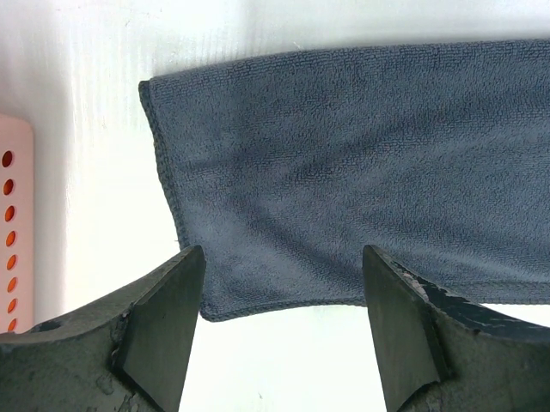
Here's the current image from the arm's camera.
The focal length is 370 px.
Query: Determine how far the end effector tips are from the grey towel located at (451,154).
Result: Around 105 millimetres
